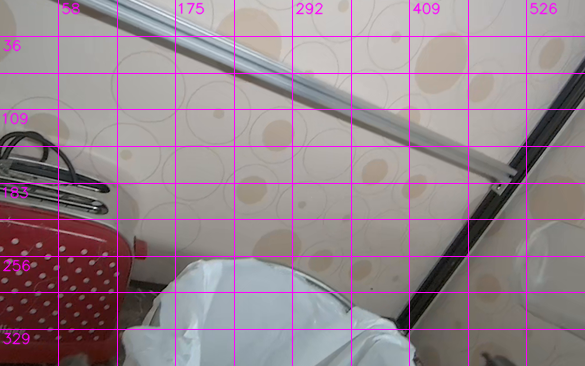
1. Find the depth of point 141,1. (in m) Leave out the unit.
0.486
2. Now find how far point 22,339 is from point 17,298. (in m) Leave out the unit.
0.058
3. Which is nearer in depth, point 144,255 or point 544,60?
point 144,255
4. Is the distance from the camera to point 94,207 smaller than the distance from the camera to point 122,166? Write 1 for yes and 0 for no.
1
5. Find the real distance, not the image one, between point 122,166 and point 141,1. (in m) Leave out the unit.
0.247
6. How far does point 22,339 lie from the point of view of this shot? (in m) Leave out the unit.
0.479
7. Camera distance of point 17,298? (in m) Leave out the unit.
0.456
